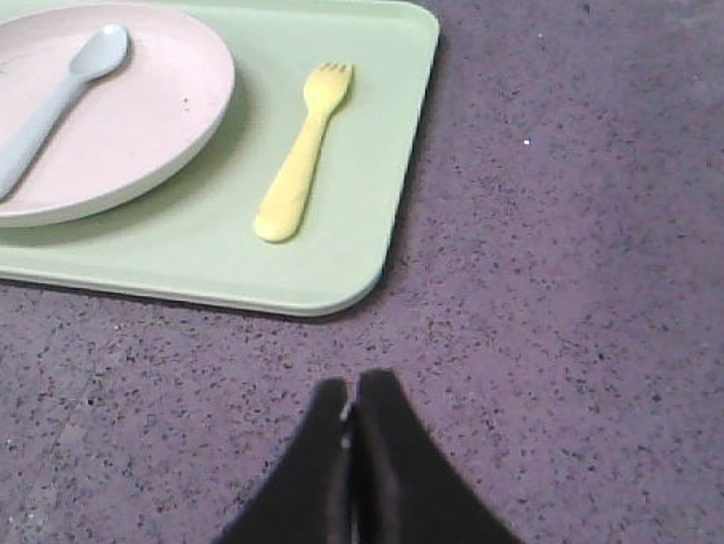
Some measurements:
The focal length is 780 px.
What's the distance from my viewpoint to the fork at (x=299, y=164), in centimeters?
42.2cm
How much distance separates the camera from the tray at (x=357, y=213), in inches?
15.8in
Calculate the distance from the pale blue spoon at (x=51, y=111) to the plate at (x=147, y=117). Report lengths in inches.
2.2in
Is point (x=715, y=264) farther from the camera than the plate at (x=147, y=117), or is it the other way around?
The plate at (x=147, y=117)
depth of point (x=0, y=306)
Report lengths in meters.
0.374m
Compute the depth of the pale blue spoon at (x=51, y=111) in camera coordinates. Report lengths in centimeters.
45.4cm
